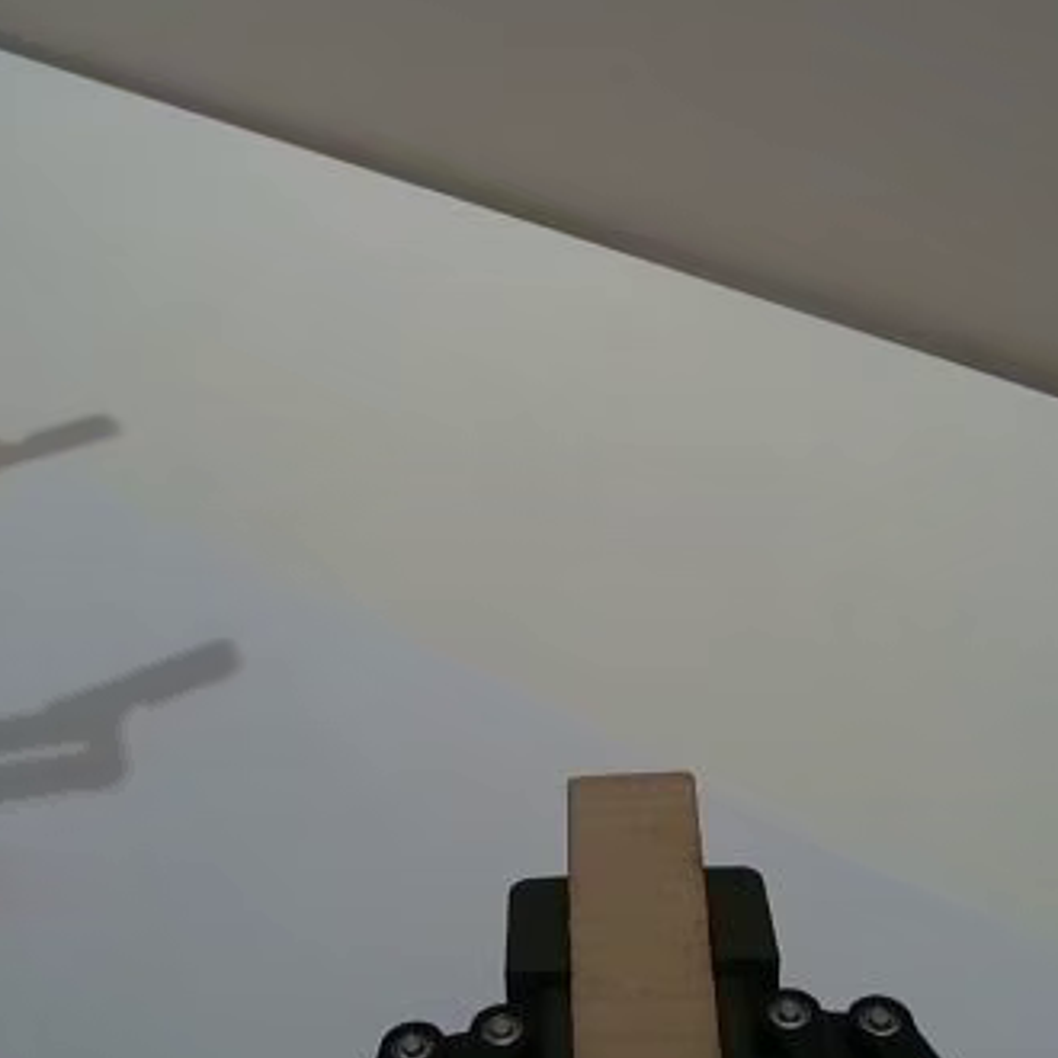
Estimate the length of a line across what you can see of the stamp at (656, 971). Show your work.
Real span ≈ 1.7 cm
Endpoints: (568, 974), (715, 970)
Span in pixels = √((715 - 568)² + (974 - 970)²) = 147 px
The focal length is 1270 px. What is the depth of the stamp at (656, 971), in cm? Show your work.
Depth = focal length · real span / span in pixels = 1270 · 1.7 / 147 = 14.7 cm
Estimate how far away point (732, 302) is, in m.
0.377
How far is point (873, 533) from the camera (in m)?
0.305
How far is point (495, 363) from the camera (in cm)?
34.2
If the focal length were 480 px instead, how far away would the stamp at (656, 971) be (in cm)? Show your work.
Depth = focal length · real span / span in pixels = 480 · 1.7 / 147 = 5.6 cm
